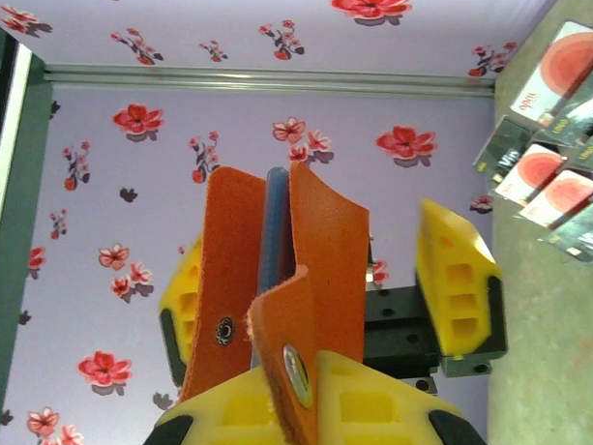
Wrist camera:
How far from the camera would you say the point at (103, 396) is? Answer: 76.5 cm
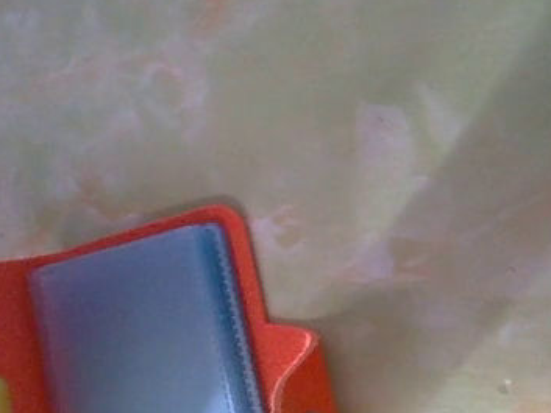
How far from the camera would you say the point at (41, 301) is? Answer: 17.9 cm
